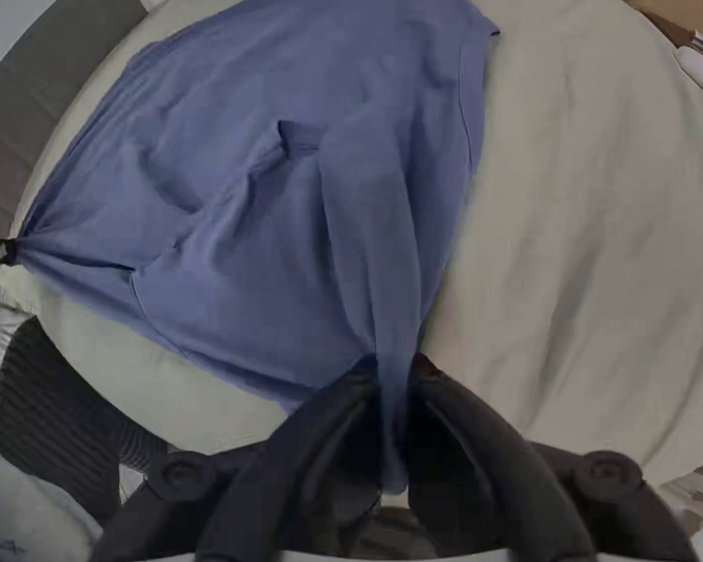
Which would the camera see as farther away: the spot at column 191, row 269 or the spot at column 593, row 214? The spot at column 191, row 269.
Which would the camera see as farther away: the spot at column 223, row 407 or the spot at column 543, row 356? The spot at column 223, row 407.
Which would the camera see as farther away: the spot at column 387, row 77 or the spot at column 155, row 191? The spot at column 155, row 191.
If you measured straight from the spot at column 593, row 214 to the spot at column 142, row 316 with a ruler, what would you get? Around 12.4 inches.
